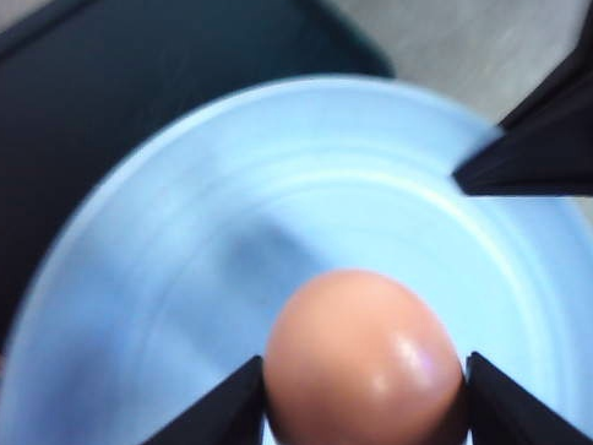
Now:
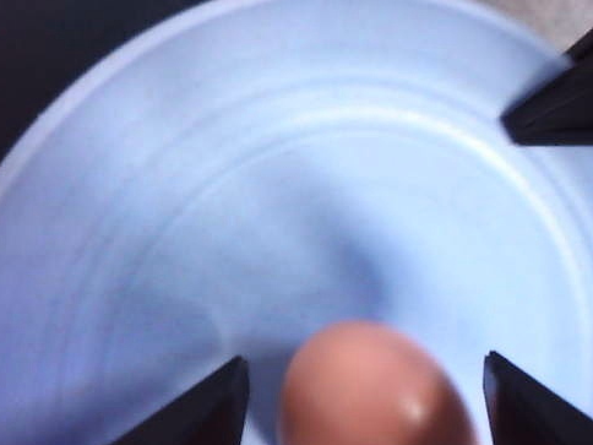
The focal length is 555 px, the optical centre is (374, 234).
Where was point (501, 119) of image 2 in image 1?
[452, 175]
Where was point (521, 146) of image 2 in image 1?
[470, 196]
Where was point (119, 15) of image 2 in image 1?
[145, 94]
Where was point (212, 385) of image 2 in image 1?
on the gripper
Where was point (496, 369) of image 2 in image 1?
on the gripper
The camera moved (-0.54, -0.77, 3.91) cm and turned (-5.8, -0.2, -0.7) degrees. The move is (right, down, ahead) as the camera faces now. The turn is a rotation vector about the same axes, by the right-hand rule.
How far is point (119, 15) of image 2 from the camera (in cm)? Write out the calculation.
Same point in image 1: (145, 94)
Lens distortion: small
With the camera's turn undone = (145, 94) rotated by (5.8, 0.2, 0.7) degrees = (142, 30)
Shift in x = 142 - 119 = 23 px
Pixels from centre = 142 - 374 = -232 px
Depth = (focal length · move right - pixels from centre · move ahead) / shift = (555 · (-0.54) - (-232) · 3.91) / 23 = (-299.7 - (-907.12)) / 23 = 607.42 / 23 = 26.4 cm
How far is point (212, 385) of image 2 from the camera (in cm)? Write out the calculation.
Same point in image 1: it moves with the camera, so can't triangulate
Estimated depth ≈ 10.8 cm
